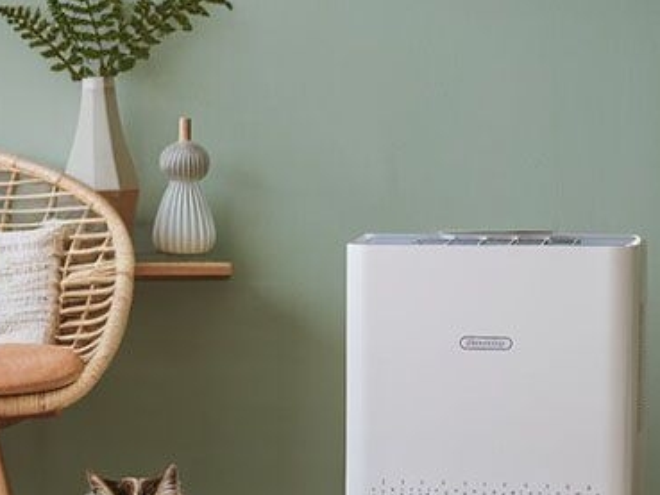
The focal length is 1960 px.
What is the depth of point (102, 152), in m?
3.668
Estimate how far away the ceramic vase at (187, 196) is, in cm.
371.7
